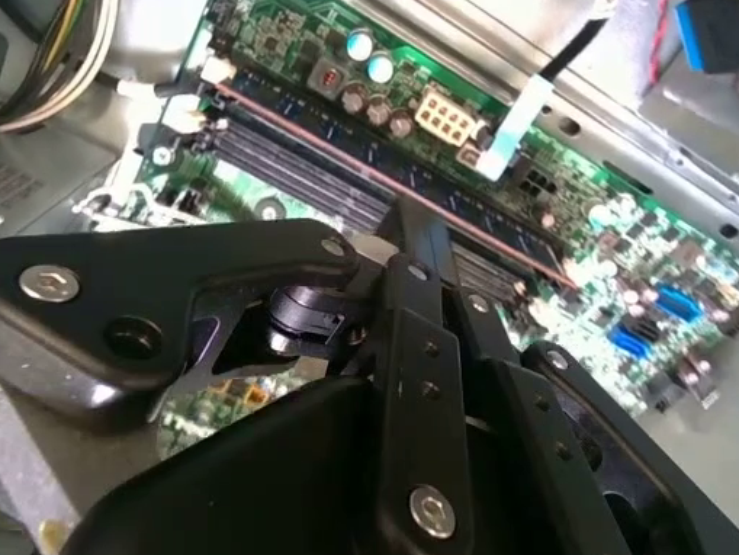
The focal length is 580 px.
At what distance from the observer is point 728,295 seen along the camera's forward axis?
0.231 m

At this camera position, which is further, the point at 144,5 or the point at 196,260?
the point at 144,5

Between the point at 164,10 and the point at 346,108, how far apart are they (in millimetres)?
72

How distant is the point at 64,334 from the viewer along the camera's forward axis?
6.6 cm

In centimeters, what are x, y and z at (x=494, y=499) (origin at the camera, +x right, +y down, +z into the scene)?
(1.7, 3.0, 7.8)

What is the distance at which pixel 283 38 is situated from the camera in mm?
188

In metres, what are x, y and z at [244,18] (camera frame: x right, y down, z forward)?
(-0.041, -0.085, 0.185)

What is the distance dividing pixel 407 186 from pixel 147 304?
0.112m

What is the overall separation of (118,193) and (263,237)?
0.128 meters

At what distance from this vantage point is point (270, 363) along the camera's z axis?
10.7 centimetres

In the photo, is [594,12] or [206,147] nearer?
[594,12]

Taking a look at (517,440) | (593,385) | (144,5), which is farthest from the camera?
(144,5)

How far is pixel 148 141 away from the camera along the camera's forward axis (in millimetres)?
215

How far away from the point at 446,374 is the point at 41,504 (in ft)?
0.177

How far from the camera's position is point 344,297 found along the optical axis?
110mm

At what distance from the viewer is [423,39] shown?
19.5 centimetres

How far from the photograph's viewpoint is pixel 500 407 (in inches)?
3.59

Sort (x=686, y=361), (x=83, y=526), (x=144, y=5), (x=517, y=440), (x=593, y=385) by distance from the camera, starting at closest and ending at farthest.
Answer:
(x=83, y=526) → (x=517, y=440) → (x=593, y=385) → (x=144, y=5) → (x=686, y=361)

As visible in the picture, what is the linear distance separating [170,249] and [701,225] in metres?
0.217

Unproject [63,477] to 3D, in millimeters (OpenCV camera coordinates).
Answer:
(-32, 21, 62)

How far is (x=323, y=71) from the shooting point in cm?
18.6

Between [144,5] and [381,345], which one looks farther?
[144,5]

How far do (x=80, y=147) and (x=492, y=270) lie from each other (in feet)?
0.527
